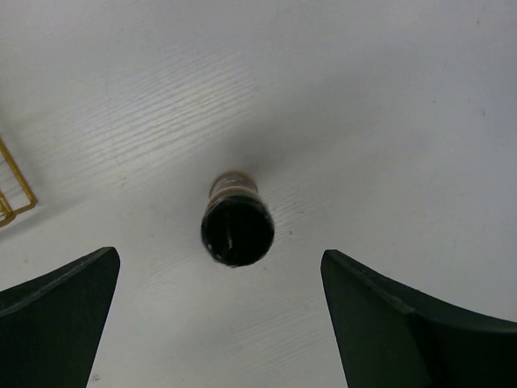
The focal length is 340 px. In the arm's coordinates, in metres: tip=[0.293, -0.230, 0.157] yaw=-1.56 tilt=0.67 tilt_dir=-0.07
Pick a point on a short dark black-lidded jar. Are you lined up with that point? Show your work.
Short dark black-lidded jar: at (237, 226)
Where the gripper would land if lowered vertically: (218, 236)
Gap right in the image ≈ 0.009 m
Gap up in the image ≈ 0.006 m
Image right, in the arm's axes = (cos(yaw), sin(yaw)) = (cos(-1.56), sin(-1.56)) = (0.011, -1.000)
Image up, in the arm's axes = (-sin(yaw), cos(yaw)) = (1.000, 0.011)
Move = gap right · image right + gap up · image up = 0.009 · (0.011, -1.000) + 0.006 · (1.000, 0.011) = (0.006, -0.009) m
Goal = tip + move = (0.293, -0.230) + (0.006, -0.009) = (0.299, -0.239) m
Distance to move = √(0.006² + (-0.009)²) = 0.011 m
Lined up (within 0.02 m)? 0.011 < 0.02, so yes
